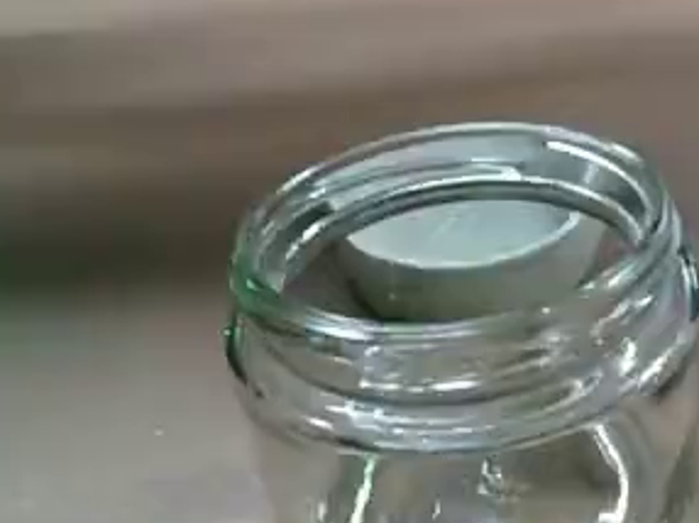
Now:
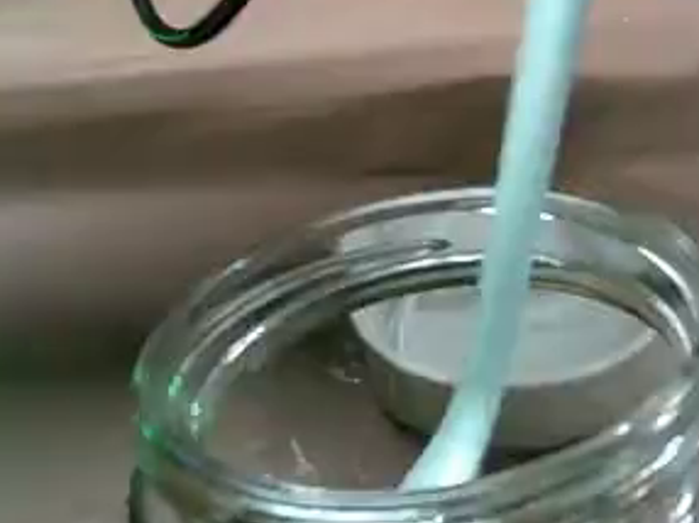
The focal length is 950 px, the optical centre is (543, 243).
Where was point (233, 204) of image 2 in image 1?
[231, 137]
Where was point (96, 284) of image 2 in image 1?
[114, 203]
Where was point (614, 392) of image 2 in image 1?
[533, 282]
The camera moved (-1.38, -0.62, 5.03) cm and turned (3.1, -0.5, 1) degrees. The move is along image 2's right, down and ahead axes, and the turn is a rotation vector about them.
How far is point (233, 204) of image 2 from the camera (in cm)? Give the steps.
In image 1: (231, 137)
Lens distortion: small
With the camera's turn undone = (231, 137) rotated by (-3.1, 0.5, -1) degrees = (240, 194)
Shift in y = 194 - 204 = -10 px
Pixels from centre = 194 - 243 = -49 px
Depth = (focal length · move down - pixels from centre · move ahead) / shift = (950 · (-0.62) - (-49) · 5.03) / (-10) = (-589 - (-246.47)) / (-10) = -342.53 / (-10) = 34.3 cm
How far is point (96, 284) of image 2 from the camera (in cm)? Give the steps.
In image 1: (114, 203)
Lens distortion: small
With the camera's turn undone = (114, 203) rotated by (-3.1, 0.5, -1) degrees = (124, 262)
Shift in x = 124 - 96 = 28 px
Pixels from centre = 124 - 543 = -419 px
Depth = (focal length · move right - pixels from centre · move ahead) / shift = (950 · (-1.38) - (-419) · 5.03) / 28 = (-1311 - (-2107.57)) / 28 = 796.57 / 28 = 28.4 cm
